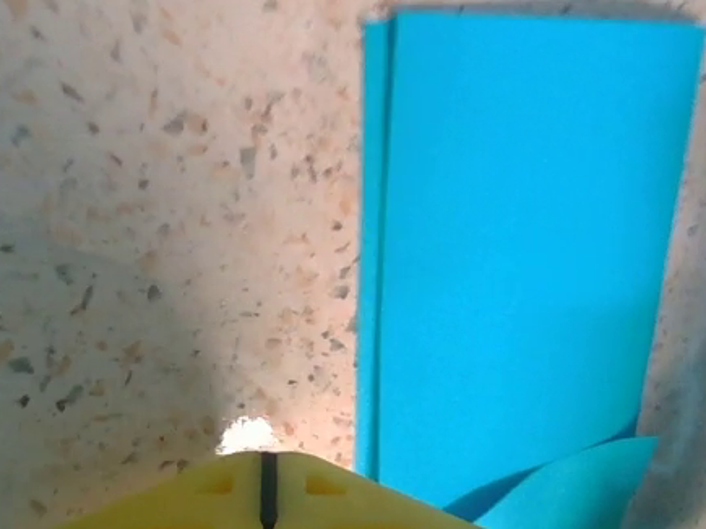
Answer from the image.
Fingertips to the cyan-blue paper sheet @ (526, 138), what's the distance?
~0.08m.
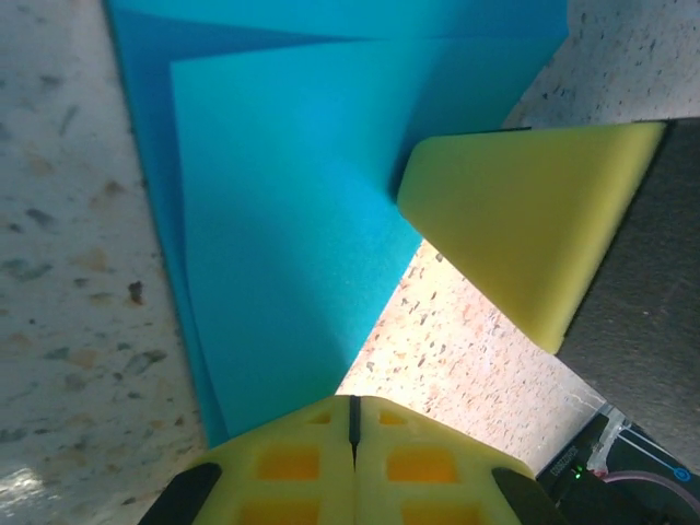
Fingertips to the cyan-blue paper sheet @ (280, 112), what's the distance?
~0.07m.
